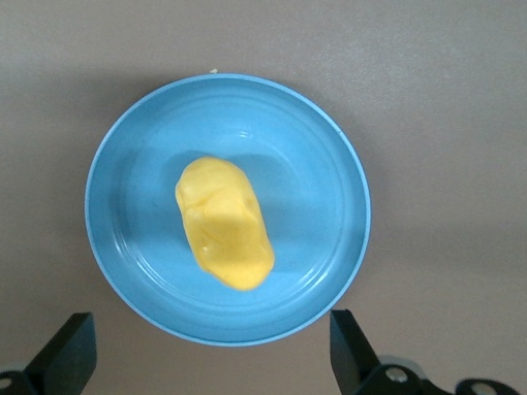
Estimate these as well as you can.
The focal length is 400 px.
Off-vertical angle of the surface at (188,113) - 72°
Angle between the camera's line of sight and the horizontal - 74°
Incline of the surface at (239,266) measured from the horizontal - 11°
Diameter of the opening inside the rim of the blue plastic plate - 18.9 cm
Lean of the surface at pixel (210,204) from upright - 74°
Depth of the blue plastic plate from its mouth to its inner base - 2.0 cm
